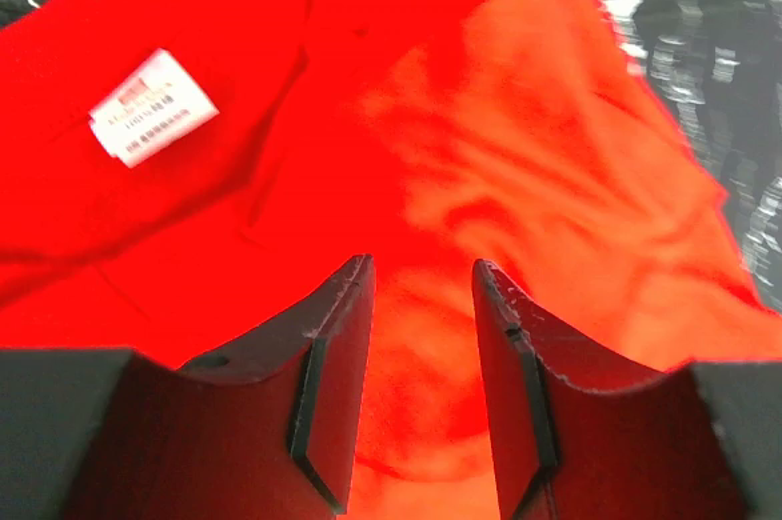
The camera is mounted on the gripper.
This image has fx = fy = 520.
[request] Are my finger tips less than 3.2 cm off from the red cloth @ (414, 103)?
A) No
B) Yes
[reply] A) No
